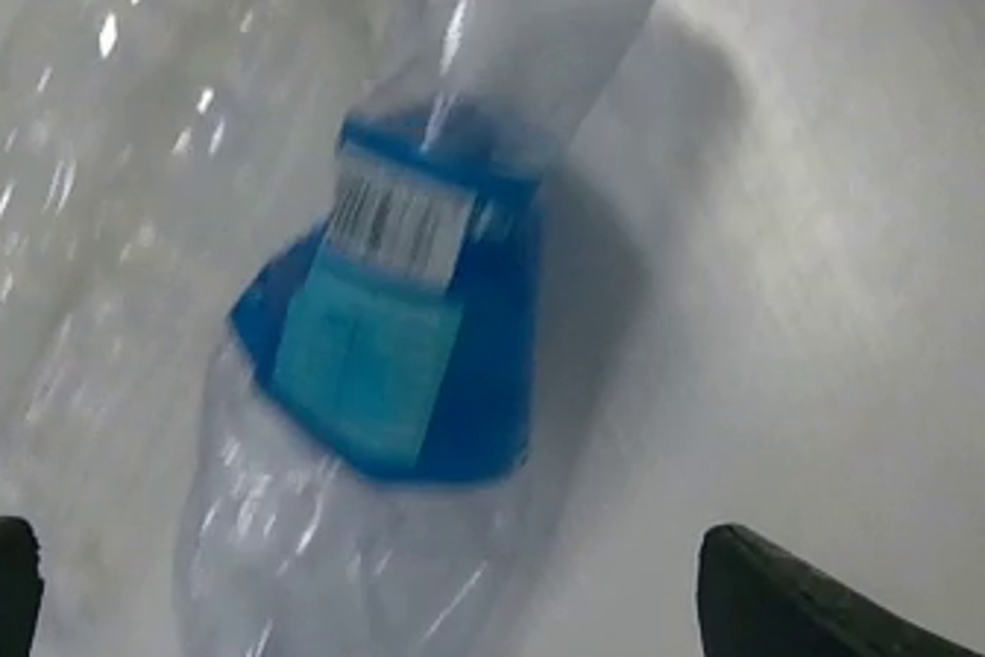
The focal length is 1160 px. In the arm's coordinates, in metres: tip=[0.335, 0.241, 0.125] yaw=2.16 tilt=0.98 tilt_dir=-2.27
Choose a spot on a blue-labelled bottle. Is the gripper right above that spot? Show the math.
Blue-labelled bottle: at (382, 379)
Spot straight below the gripper: (576, 514)
Gap right in the image ≈ -0.019 m
Gap up in the image ≈ 0.026 m
Image right, in the arm's axes = (cos(yaw), sin(yaw)) = (cos(2.16), sin(2.16)) = (-0.556, 0.831)
Image up, in the arm's axes = (-sin(yaw), cos(yaw)) = (-0.831, -0.556)
Move = gap right × image right + gap up × image up = -0.019 × (-0.556, 0.831) + 0.026 × (-0.831, -0.556) = (-0.011, -0.030) m
New position = tip + move = (0.335, 0.241) + (-0.011, -0.030) = (0.324, 0.211) m
Distance to move = √((-0.011)² + (-0.030)²) = 0.032 m
Lined up (within 0.02 m)? 0.032 ≥ 0.02, so no
